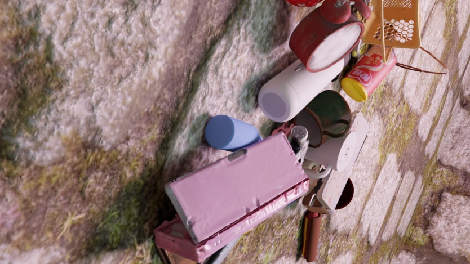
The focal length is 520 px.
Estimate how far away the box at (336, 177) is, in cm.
110.7
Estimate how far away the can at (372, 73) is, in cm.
112.1
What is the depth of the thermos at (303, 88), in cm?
88.7
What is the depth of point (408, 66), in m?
1.107
